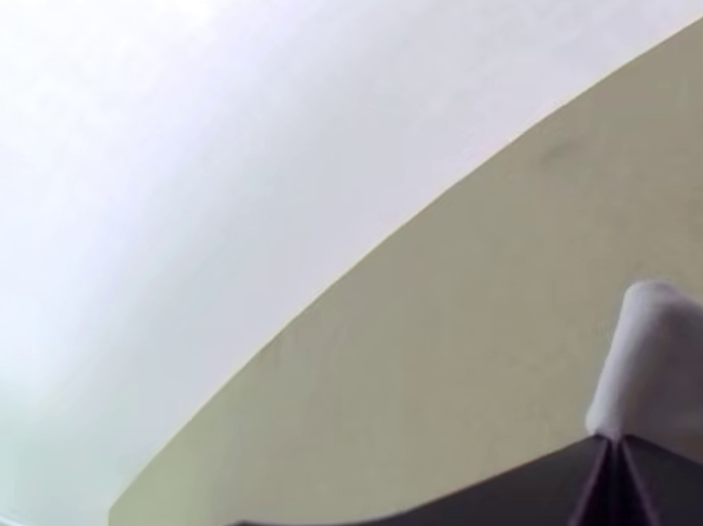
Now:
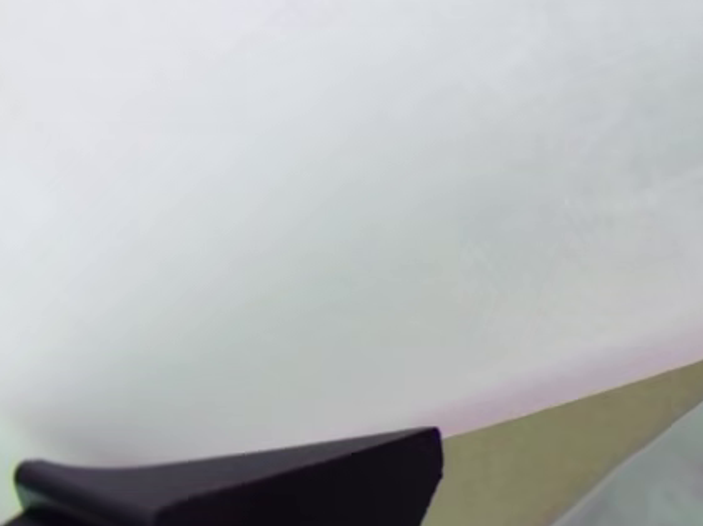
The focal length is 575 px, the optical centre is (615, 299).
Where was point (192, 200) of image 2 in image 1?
[184, 142]
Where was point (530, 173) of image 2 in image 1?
[360, 73]
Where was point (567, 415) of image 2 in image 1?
[418, 215]
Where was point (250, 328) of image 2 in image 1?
[228, 220]
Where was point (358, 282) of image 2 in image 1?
[286, 165]
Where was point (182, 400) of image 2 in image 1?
[191, 299]
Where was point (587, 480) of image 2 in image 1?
[428, 243]
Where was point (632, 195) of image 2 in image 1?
[418, 70]
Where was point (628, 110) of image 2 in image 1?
[399, 24]
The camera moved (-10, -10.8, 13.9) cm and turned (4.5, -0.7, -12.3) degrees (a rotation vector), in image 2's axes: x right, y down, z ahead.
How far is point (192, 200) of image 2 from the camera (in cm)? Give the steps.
In image 1: (184, 142)
Lens distortion: too large to triangulate
Depth ≈ 18.5 cm
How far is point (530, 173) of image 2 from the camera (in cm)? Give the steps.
In image 1: (360, 73)
Lens distortion: too large to triangulate
Depth ≈ 20.4 cm
